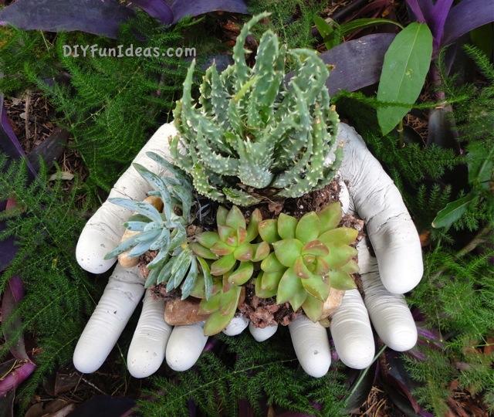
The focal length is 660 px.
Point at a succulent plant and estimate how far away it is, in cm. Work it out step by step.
Position in the image: (258, 126)
Endpoints: (194, 183), (325, 66)
Size in the image = √((325 - 194)² + (183 - 66)²) = 176 px
True size ≈ 10.6 cm
Distance from the camera = focal length · true size / size in the image = 660 · 10.6 / 176 = 39.8 cm
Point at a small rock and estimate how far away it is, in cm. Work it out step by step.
Position in the image: (183, 312)
Endpoints: (164, 312), (208, 314)
Size in the image = √((208 - 164)² + (314 - 312)²) = 44 px
True size ≈ 3.1 cm
Distance from the camera = focal length · true size / size in the image = 660 · 3.1 / 44 = 46.5 cm
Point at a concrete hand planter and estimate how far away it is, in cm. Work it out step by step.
Position in the image: (253, 225)
Endpoints: (77, 345), (380, 166)
Size in the image = √((380 - 77)² + (345 - 166)²) = 352 px
True size ≈ 23.4 cm
Distance from the camera = focal length · true size / size in the image = 660 · 23.4 / 352 = 43.9 cm
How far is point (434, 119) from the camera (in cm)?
52.7
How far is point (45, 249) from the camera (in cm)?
53.4
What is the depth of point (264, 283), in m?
0.43
